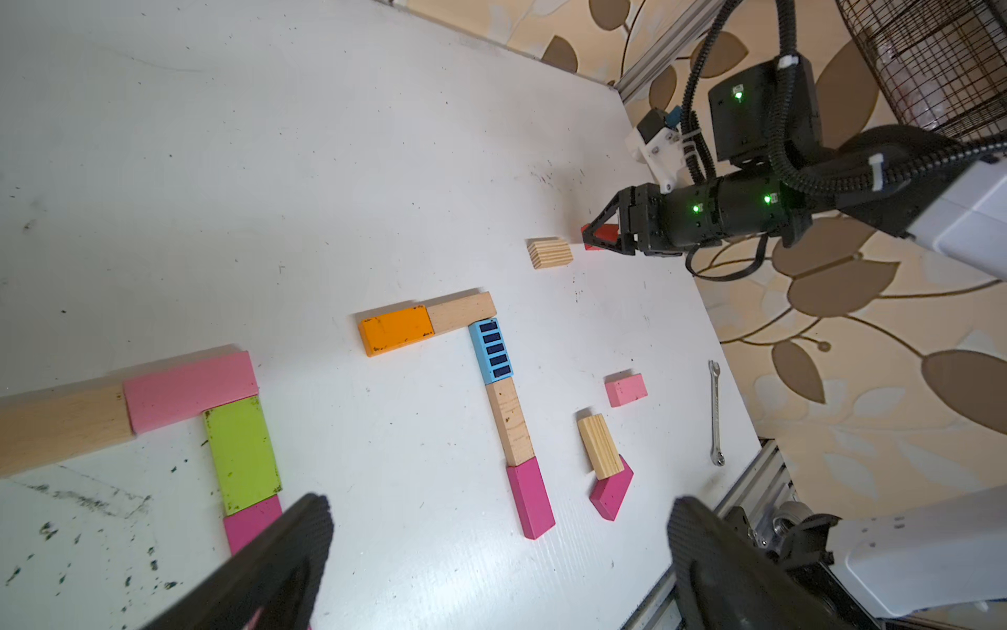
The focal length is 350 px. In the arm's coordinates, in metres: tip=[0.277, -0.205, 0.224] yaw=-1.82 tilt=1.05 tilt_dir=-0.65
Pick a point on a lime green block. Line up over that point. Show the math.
Lime green block: pixel (242, 453)
Going straight down, the gripper lands at: (339, 503)
Error right in the image: about -0.066 m
Error up in the image: about 0.027 m
Image right, in the arm's axes = (cos(yaw), sin(yaw)) = (cos(-1.82), sin(-1.82)) = (-0.247, -0.969)
Image up, in the arm's axes = (-sin(yaw), cos(yaw)) = (0.969, -0.247)
Move = error right * image right + error up * image up = -0.066 * (-0.247, -0.969) + 0.027 * (0.969, -0.247) = (0.042, 0.057) m
Target = tip + move = (0.277, -0.205) + (0.042, 0.057) = (0.319, -0.148) m
Length of the move = sqrt(0.042^2 + 0.057^2) = 0.071 m
Lined up before the move (within 0.02 m)? 0.071 >= 0.02, so no
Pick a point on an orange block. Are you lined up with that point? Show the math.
Orange block: pixel (394, 328)
Going straight down, the gripper lands at: (339, 503)
Error right in the image: about 0.016 m
Error up in the image: about 0.123 m
Image right, in the arm's axes = (cos(yaw), sin(yaw)) = (cos(-1.82), sin(-1.82)) = (-0.247, -0.969)
Image up, in the arm's axes = (-sin(yaw), cos(yaw)) = (0.969, -0.247)
Move = error right * image right + error up * image up = 0.016 * (-0.247, -0.969) + 0.123 * (0.969, -0.247) = (0.115, -0.046) m
Target = tip + move = (0.277, -0.205) + (0.115, -0.046) = (0.392, -0.251) m
Length of the move = sqrt(0.115^2 + (-0.046)^2) = 0.124 m
Lined up (within 0.02 m)? 0.124 >= 0.02, so no
